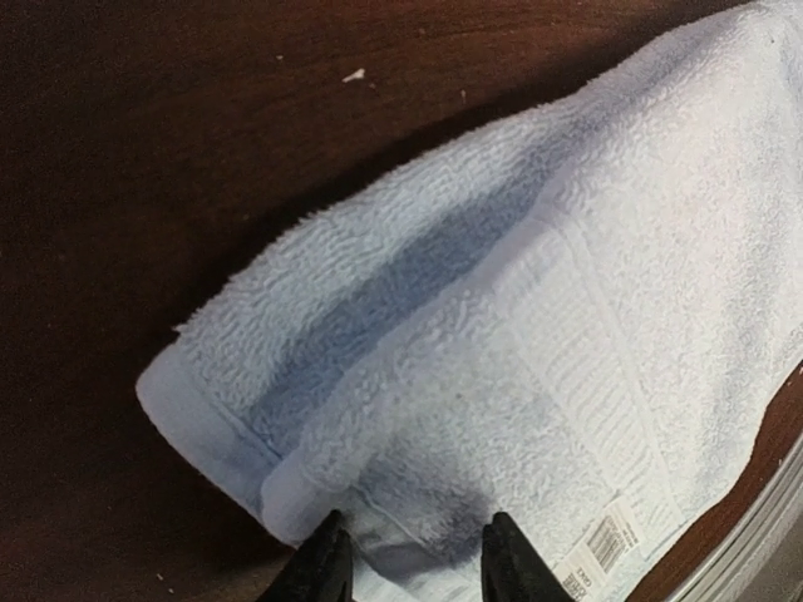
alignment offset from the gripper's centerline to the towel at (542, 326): 2.8 cm right, 4.6 cm up
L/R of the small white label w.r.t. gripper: Right
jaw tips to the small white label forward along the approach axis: 0.7 cm
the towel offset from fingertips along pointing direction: 2.0 cm
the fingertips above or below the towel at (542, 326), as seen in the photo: Below
